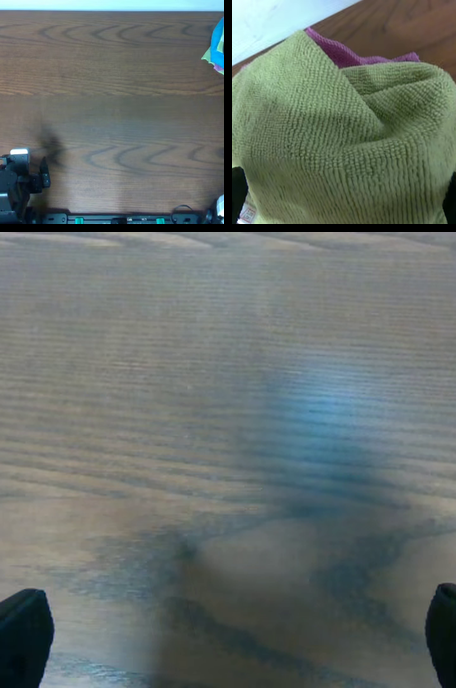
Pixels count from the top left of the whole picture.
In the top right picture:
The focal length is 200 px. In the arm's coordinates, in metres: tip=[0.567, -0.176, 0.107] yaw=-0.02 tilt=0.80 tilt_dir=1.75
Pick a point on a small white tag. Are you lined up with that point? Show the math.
Small white tag: at (247, 214)
Going straight down, the gripper lands at: (341, 185)
Gap right in the image ≈ -0.067 m
Gap up in the image ≈ -0.018 m
Image right, in the arm's axes = (cos(yaw), sin(yaw)) = (cos(-0.02), sin(-0.02)) = (1.000, -0.020)
Image up, in the arm's axes = (-sin(yaw), cos(yaw)) = (0.020, 1.000)
Move = gap right × image right + gap up × image up = -0.067 × (1.000, -0.020) + (-0.018) × (0.020, 1.000) = (-0.067, -0.017) m
New position = tip + move = (0.567, -0.176) + (-0.067, -0.017) = (0.500, -0.193) m
Length of the move = √((-0.067)² + (-0.017)²) = 0.069 m
Lined up (within 0.02 m)? 0.069 ≥ 0.02, so no
